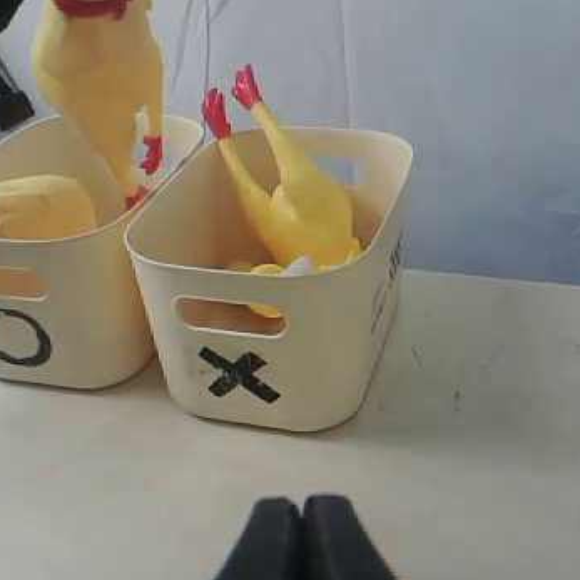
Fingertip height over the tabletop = 0.307 metres.
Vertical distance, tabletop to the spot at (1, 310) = 0.079 metres.
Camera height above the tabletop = 0.403 metres.
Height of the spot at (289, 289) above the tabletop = 0.133 metres.
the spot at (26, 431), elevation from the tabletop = 0.000 metres.
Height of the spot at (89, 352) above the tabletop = 0.042 metres.
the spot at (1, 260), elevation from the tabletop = 0.126 metres.
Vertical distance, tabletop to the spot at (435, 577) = 0.000 metres.
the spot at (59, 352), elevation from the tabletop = 0.043 metres.
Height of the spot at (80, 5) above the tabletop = 0.285 metres.
